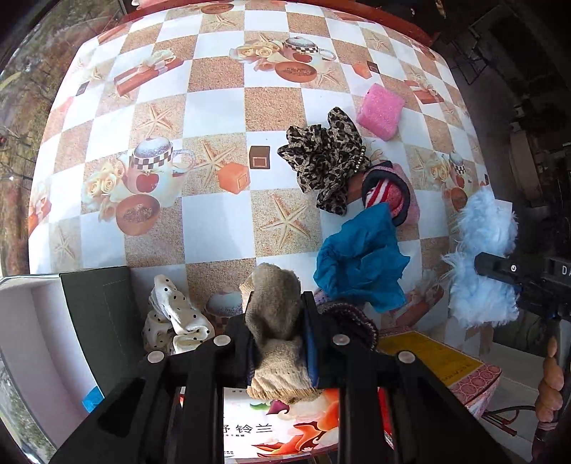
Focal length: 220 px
Prompt: Between the point at (x=205, y=228) and the point at (x=410, y=114), which is further from where the shot was taken? Answer in a sentence.
Response: That's the point at (x=410, y=114).

Prompt: Quick one: depth of the point at (x=268, y=98)? (in inches) Tell me briefly.
Response: Somewhere near 7.9 in.

Prompt: Give me the range from the camera to the point at (x=207, y=198). (in inches) Tell me briefly.
Response: Approximately 7.5 in.

